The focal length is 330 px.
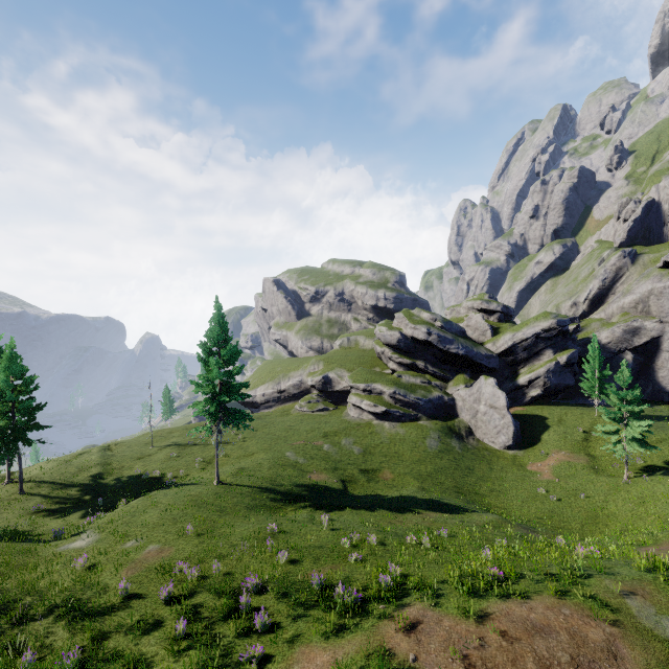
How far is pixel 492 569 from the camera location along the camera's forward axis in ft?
48.2

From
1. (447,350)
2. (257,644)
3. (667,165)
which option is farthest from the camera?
(667,165)

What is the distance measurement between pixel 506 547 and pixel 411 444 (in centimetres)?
2184

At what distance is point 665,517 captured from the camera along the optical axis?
24.3 metres

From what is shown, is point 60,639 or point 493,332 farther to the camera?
point 493,332

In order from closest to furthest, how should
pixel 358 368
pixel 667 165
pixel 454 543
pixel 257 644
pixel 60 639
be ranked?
pixel 257 644
pixel 60 639
pixel 454 543
pixel 358 368
pixel 667 165

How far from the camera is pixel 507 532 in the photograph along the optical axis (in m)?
22.5

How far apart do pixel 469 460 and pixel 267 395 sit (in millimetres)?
34749

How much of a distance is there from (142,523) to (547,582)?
22083 mm

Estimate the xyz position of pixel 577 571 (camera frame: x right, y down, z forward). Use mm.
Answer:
(10529, 10258, 14492)

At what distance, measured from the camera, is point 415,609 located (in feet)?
41.8

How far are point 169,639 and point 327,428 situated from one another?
1242 inches

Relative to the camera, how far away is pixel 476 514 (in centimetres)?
2583

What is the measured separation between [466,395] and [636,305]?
104 ft

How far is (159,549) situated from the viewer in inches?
720

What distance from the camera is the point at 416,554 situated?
56.4 feet

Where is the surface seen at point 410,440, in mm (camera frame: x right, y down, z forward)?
(9225, 12915, 40719)

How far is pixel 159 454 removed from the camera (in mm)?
37594

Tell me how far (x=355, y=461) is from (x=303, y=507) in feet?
36.8

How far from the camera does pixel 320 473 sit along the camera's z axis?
107ft

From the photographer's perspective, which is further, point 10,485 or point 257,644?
point 10,485

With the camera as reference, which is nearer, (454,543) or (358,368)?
(454,543)

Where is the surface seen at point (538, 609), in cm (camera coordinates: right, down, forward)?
(727, 980, 1190)
